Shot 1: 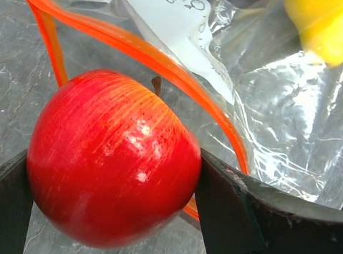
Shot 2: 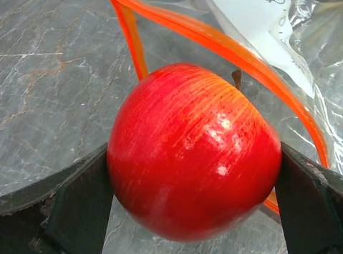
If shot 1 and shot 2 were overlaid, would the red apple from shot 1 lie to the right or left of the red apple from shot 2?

Left

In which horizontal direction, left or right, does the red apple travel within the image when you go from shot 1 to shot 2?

Right

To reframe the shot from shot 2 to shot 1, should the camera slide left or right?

Right

